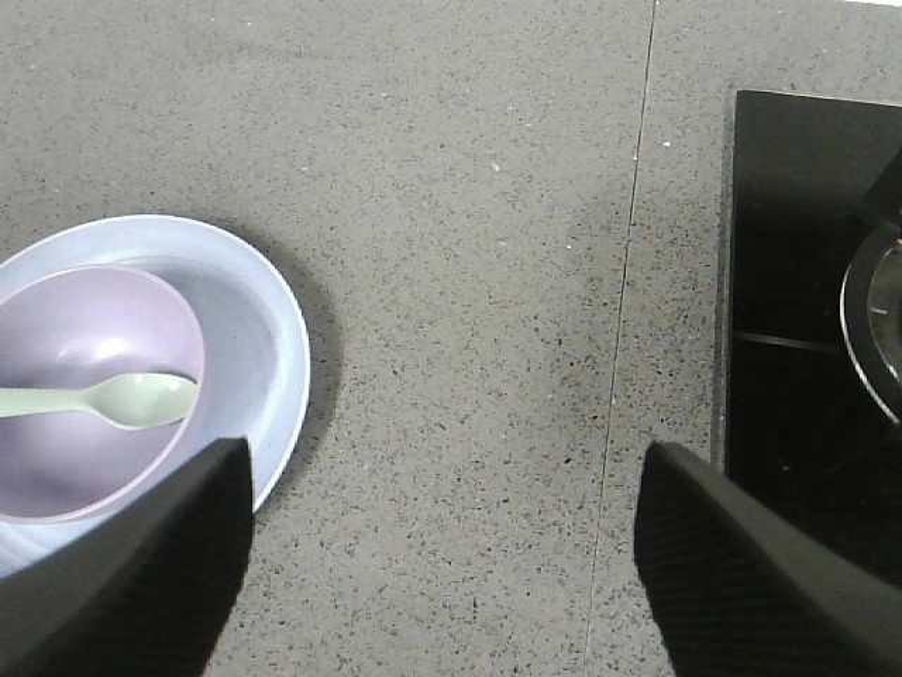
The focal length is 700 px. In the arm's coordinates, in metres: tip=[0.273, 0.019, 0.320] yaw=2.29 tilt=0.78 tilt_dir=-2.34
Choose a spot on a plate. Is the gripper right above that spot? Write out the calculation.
Plate: at (255, 394)
Spot straight below the gripper: (479, 576)
Error right in the image ≈ -0.122 m
Error up in the image ≈ 0.094 m
Image right, in the arm's axes = (cos(yaw), sin(yaw)) = (cos(2.29), sin(2.29)) = (-0.659, 0.752)
Image up, in the arm's axes = (-sin(yaw), cos(yaw)) = (-0.752, -0.659)
Move = error right × image right + error up × image up = -0.122 × (-0.659, 0.752) + 0.094 × (-0.752, -0.659) = (0.010, -0.154) m
New position = tip + move = (0.273, 0.019) + (0.010, -0.154) = (0.283, -0.135) m
Distance to move = √(0.010² + (-0.154)²) = 0.154 m
Lined up (within 0.02 m)? 0.154 ≥ 0.02, so no
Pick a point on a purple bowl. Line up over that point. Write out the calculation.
Purple bowl: at (79, 327)
Spot straight below the gripper: (479, 576)
Error right in the image ≈ -0.233 m
Error up in the image ≈ 0.136 m
Image right, in the arm's axes = (cos(yaw), sin(yaw)) = (cos(2.29), sin(2.29)) = (-0.659, 0.752)
Image up, in the arm's axes = (-sin(yaw), cos(yaw)) = (-0.752, -0.659)
Move = error right × image right + error up × image up = -0.233 × (-0.659, 0.752) + 0.136 × (-0.752, -0.659) = (0.051, -0.265) m
New position = tip + move = (0.273, 0.019) + (0.051, -0.265) = (0.324, -0.246) m
Distance to move = √(0.051² + (-0.265)²) = 0.270 m
Lined up already (within 0.02 m)? 0.270 ≥ 0.02, so no
